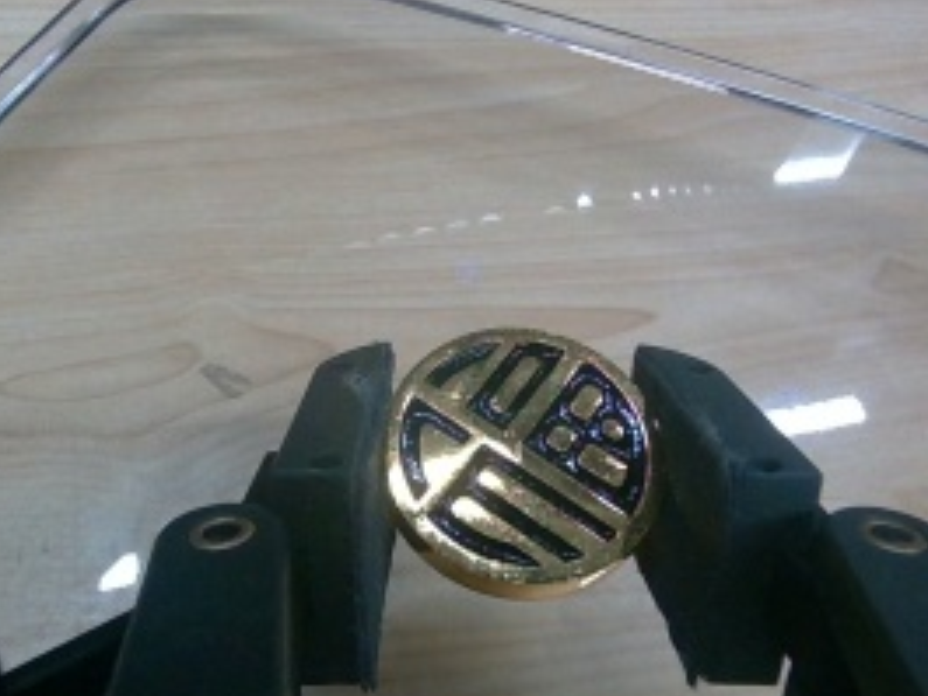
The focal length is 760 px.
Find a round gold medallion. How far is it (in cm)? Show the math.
Position in the image: (520, 452)
Opposite edges: (386, 463), (649, 463)
Size in pixels = 649 - 386 = 263 px
Real size ~ 3.1 cm
Distance from the camera = focal length * real size / size in pixels = 760 * 3.1 / 263 = 9.0 cm
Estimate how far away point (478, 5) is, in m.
0.237
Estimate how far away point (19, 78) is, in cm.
18.7
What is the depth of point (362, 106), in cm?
19.9
